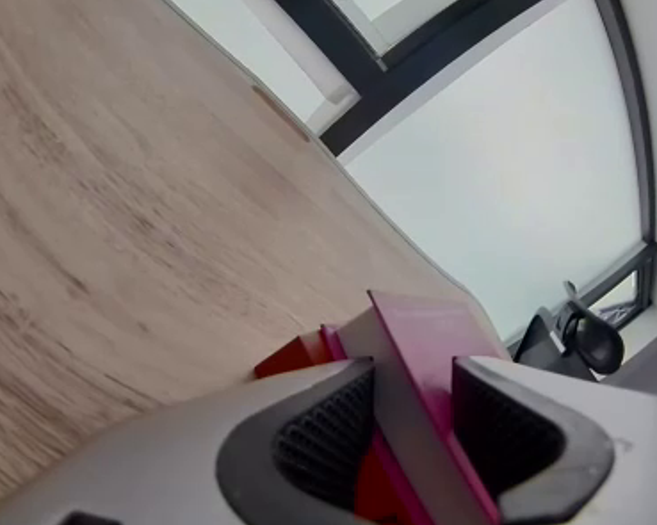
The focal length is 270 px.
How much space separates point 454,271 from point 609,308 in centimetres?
156.7

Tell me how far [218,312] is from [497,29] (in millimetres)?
844

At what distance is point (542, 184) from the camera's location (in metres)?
0.78

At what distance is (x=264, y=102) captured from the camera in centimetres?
36.1

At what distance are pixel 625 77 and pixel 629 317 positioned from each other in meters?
1.98

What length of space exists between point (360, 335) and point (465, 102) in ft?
2.77

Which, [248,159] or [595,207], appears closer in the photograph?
[248,159]

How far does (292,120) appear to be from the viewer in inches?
16.02

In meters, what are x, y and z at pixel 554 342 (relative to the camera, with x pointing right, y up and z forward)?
(0.679, -0.282, 0.640)

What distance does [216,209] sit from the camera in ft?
0.59

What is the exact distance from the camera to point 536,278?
1.06 m

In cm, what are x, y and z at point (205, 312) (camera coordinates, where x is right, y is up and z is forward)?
(-5.9, -2.4, 13.3)

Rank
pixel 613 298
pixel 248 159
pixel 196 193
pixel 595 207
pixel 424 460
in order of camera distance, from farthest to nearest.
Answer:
pixel 613 298 → pixel 595 207 → pixel 248 159 → pixel 196 193 → pixel 424 460

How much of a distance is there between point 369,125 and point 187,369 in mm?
702

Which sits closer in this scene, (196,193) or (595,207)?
(196,193)

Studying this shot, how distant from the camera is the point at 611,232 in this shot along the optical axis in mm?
874

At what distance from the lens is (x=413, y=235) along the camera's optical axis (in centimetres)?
96.5

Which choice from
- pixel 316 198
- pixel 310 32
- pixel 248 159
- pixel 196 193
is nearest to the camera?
pixel 196 193

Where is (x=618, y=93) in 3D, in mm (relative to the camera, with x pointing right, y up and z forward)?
(1059, 637, 501)

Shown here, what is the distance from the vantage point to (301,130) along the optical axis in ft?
1.35

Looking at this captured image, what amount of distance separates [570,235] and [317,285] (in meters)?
1.31

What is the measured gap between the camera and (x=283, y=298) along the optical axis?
177 millimetres

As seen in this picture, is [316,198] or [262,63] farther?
[262,63]
